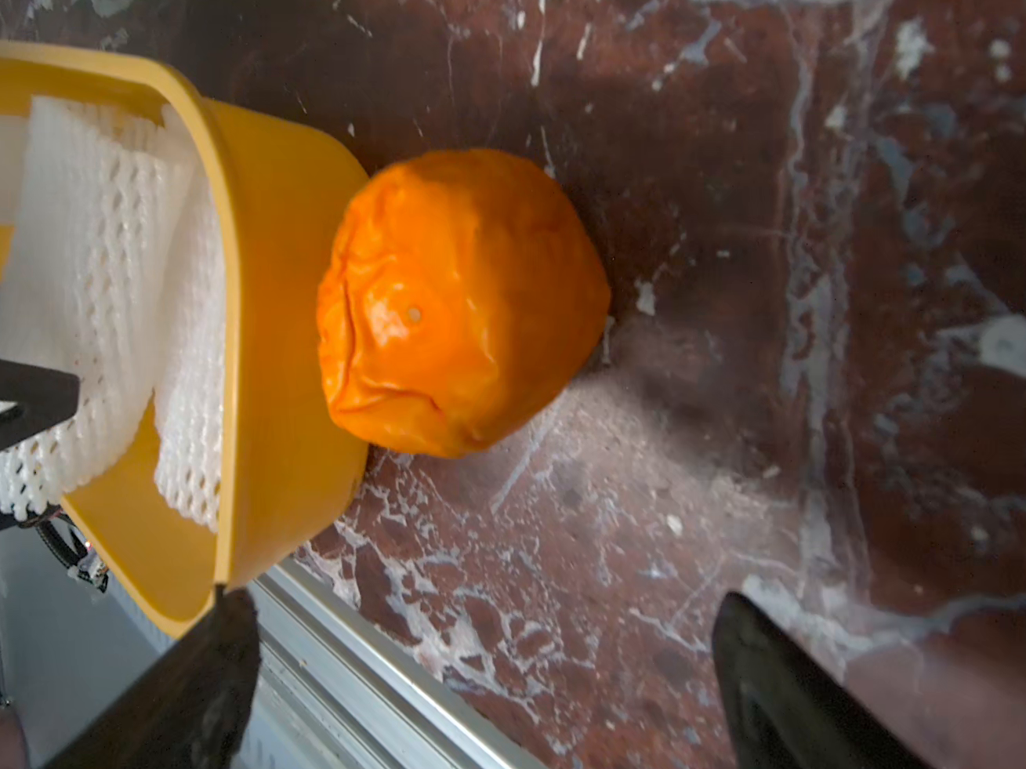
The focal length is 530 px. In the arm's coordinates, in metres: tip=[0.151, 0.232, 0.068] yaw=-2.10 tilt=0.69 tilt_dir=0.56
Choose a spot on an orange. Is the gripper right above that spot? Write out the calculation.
Orange: at (462, 291)
Where the gripper would land: (616, 481)
Gap right in the image ≈ -0.013 m
Gap up in the image ≈ 0.052 m
Image right, in the arm's axes = (cos(yaw), sin(yaw)) = (cos(-2.10), sin(-2.10)) = (-0.505, -0.863)
Image up, in the arm's axes = (-sin(yaw), cos(yaw)) = (0.863, -0.505)
Move = gap right × image right + gap up × image up = -0.013 × (-0.505, -0.863) + 0.052 × (0.863, -0.505) = (0.051, -0.015) m
Goal = tip + move = (0.151, 0.232) + (0.051, -0.015) = (0.202, 0.217) m
Length of the move = √(0.051² + (-0.015)²) = 0.053 m
Lined up (within 0.02 m)? 0.053 ≥ 0.02, so no
